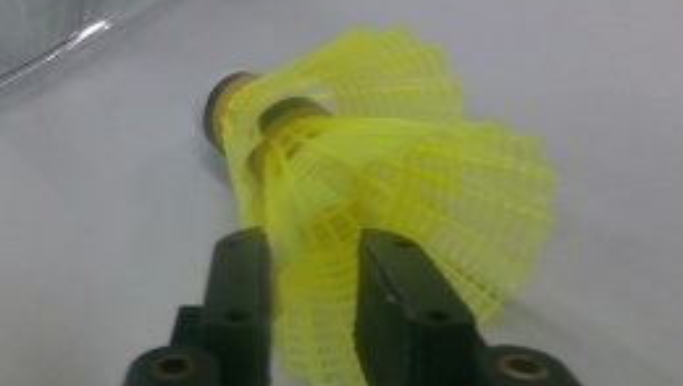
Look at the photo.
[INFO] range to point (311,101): 0.146 metres
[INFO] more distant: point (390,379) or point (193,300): point (193,300)
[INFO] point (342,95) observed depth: 0.150 metres
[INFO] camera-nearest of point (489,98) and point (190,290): point (190,290)
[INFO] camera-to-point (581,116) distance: 0.182 metres
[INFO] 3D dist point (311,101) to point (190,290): 0.062 metres
